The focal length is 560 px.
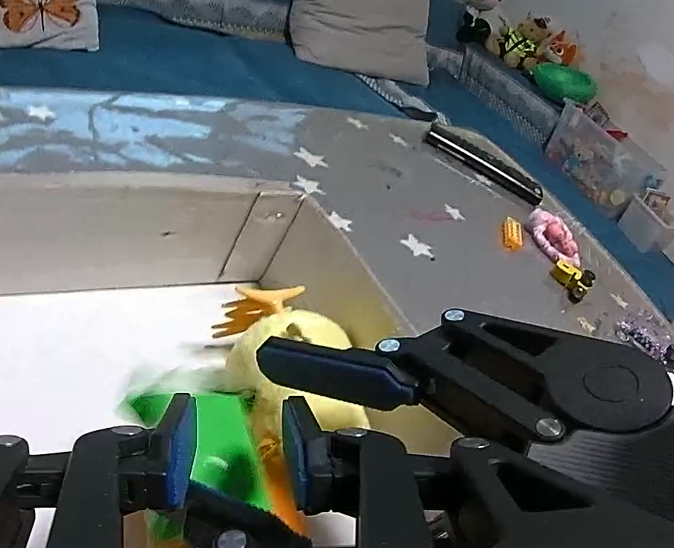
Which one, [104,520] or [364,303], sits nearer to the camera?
[104,520]

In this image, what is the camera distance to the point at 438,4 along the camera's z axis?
216.7 cm

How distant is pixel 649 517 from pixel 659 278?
75.57 inches

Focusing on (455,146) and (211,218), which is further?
(455,146)

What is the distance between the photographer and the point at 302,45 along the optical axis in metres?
1.808

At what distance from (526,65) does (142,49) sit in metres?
1.604

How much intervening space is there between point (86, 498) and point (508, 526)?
6.1cm

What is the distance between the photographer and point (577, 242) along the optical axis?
2.055ft

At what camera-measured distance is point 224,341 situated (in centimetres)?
28.4

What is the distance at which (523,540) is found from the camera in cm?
6.5

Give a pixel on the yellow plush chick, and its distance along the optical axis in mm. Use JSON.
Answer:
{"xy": [320, 326], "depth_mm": 246}

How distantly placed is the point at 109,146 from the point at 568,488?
0.387m

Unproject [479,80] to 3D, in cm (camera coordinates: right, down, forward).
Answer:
(63.7, -82.6, 225.1)

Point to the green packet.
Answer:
[219, 443]

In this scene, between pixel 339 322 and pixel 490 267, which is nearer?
pixel 339 322

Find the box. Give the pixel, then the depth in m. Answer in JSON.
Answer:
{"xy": [29, 242], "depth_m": 0.228}

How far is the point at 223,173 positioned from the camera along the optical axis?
0.413 m

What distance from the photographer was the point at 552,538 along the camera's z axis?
0.211 ft

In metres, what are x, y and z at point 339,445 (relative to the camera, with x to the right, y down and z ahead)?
(0.001, 0.036, 0.113)

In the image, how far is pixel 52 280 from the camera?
0.816 ft
